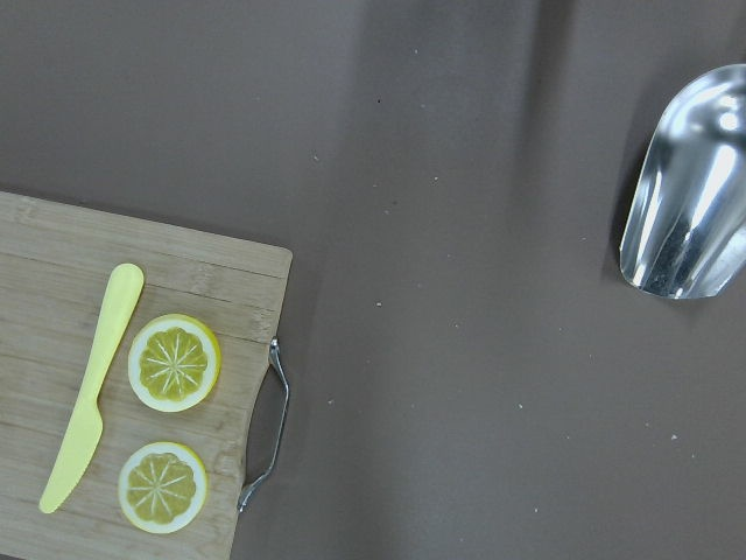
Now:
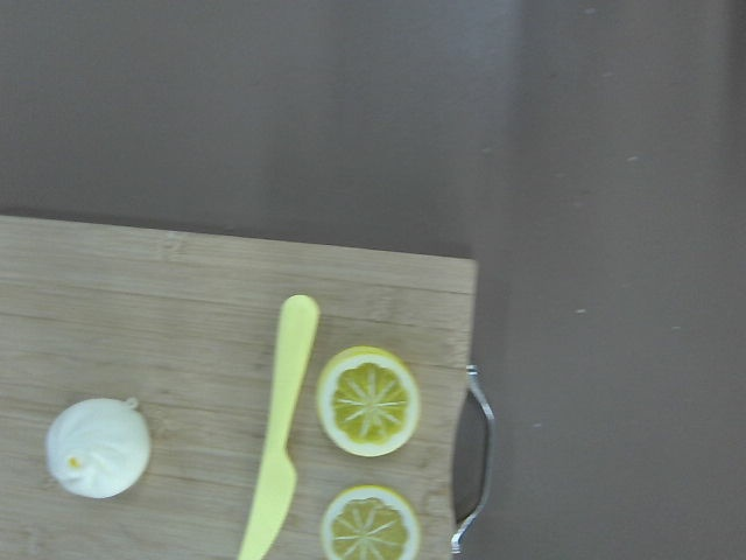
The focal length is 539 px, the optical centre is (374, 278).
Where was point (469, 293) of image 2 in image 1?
[279, 277]
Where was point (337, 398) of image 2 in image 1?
[146, 357]
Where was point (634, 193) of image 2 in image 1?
[432, 208]
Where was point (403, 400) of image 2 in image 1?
[203, 364]
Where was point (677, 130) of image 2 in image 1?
[473, 159]
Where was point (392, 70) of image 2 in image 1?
[241, 81]
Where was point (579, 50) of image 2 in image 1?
[399, 84]
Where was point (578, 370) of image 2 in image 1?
[371, 357]
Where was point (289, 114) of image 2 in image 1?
[148, 108]
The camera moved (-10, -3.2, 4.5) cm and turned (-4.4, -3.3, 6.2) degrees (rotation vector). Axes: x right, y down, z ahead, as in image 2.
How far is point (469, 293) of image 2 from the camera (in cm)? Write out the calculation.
Same point in image 1: (279, 277)
Lens distortion: small
With the camera's turn undone = (279, 277) rotated by (4.4, 3.3, -6.2) degrees = (309, 244)
Parallax in x = 309 - 469 = -160 px
Pixels from centre = 309 - 374 = -65 px
Depth = (focal length * move right - pixels from centre * move ahead) / parallax = (539 * (-10) - (-65) * 4.5) / (-160) = (-5390 - (-292.5)) / (-160) = -5097.5 / (-160) = 31.9 cm
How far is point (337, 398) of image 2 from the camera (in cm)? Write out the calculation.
Same point in image 1: (146, 357)
Lens distortion: small
With the camera's turn undone = (146, 357) rotated by (4.4, 3.3, -6.2) degrees = (191, 336)
Parallax in x = 191 - 337 = -146 px
Pixels from centre = 191 - 374 = -183 px
Depth = (focal length * move right - pixels from centre * move ahead) / parallax = (539 * (-10) - (-183) * 4.5) / (-146) = (-5390 - (-823.5)) / (-146) = -4566.5 / (-146) = 31.3 cm
